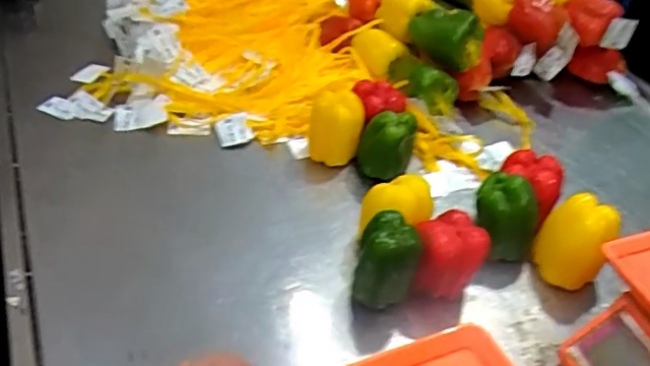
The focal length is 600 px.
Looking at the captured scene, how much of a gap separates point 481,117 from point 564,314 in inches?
15.97

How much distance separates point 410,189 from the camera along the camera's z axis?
743mm

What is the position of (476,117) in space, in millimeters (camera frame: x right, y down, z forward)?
(258, -111, 1024)

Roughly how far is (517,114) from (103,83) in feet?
2.27

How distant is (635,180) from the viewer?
35.73 inches

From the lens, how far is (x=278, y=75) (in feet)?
3.38

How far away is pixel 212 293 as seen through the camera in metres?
0.71

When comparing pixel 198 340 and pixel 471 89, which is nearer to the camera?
pixel 198 340

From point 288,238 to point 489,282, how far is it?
0.852 feet

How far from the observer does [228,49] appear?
3.487 ft

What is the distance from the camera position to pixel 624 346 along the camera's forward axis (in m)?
0.60

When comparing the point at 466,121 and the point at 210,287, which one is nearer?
the point at 210,287

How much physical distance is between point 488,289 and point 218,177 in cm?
40.6

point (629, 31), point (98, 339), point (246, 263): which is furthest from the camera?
point (629, 31)

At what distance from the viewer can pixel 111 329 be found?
66.1 cm

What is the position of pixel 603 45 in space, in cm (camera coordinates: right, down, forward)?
(48.9, -24.2, 105.7)

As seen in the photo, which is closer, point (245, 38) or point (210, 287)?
point (210, 287)

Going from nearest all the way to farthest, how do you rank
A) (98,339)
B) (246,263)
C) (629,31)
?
1. (98,339)
2. (246,263)
3. (629,31)

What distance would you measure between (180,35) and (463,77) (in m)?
0.50

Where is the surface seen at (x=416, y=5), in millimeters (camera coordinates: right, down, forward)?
(154, -298, 1013)

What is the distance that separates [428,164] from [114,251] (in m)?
0.47

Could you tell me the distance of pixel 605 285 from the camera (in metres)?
0.76

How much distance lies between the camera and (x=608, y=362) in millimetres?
603
